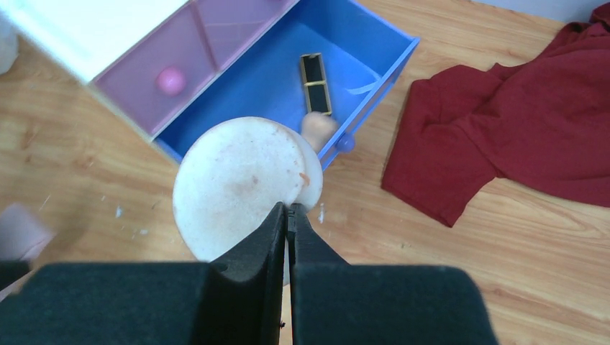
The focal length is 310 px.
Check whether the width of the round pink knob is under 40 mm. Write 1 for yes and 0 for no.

1

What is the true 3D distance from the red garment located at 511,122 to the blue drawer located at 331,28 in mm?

My estimate is 267 mm.

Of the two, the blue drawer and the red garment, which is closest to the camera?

It's the blue drawer.

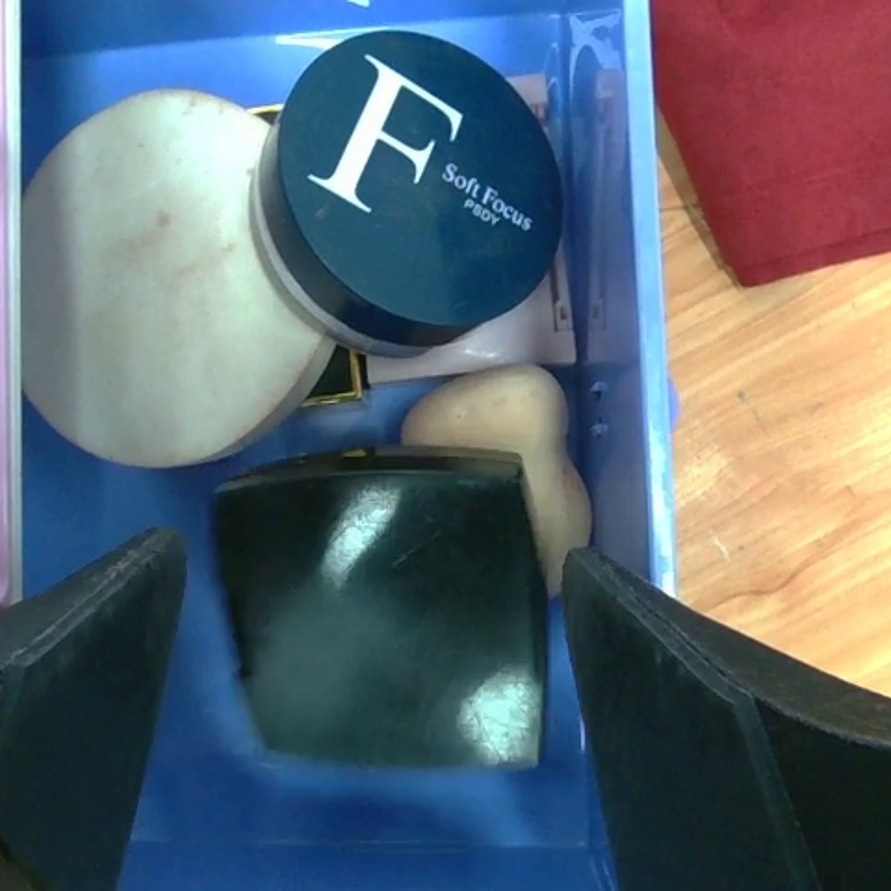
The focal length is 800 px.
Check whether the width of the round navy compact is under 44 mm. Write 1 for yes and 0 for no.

0

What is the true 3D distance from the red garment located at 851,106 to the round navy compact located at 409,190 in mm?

My estimate is 193 mm.

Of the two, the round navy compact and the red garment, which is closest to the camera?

It's the round navy compact.

